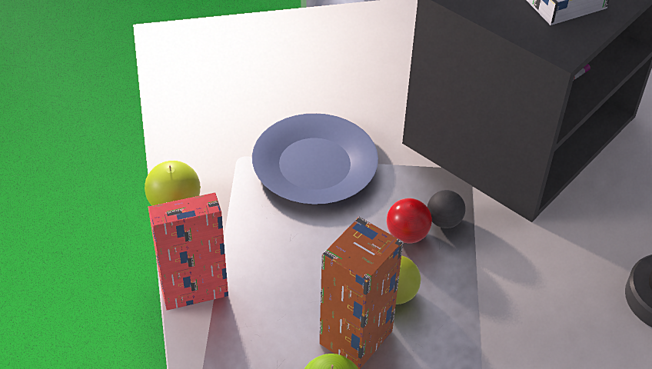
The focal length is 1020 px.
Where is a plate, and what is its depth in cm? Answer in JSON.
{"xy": [314, 158], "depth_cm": 162.7}
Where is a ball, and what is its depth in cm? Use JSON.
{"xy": [447, 208], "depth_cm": 149.9}
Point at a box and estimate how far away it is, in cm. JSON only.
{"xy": [190, 250], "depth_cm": 134.8}
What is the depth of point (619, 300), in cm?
145.6
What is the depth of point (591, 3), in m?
1.40
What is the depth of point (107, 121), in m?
2.89
